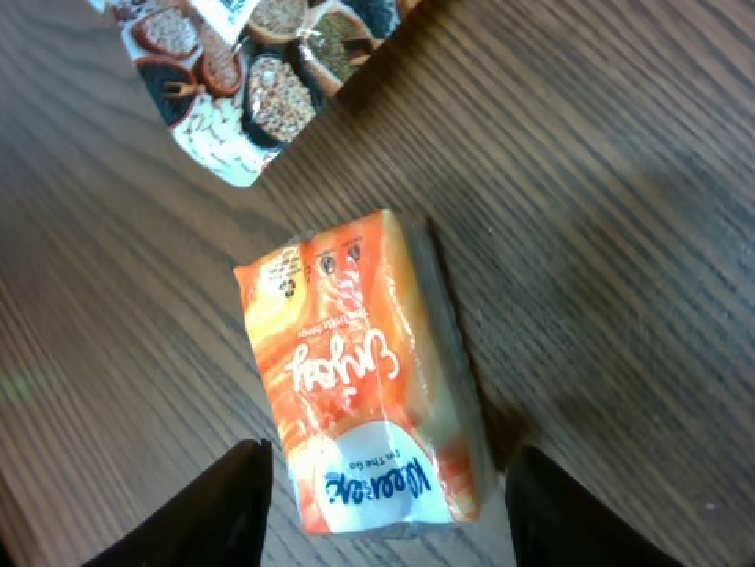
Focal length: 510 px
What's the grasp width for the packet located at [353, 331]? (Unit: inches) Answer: I'd say 2 in.
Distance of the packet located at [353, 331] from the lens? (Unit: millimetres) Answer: About 124 mm from the camera.
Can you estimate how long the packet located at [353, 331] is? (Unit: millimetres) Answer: Looks like 78 mm.
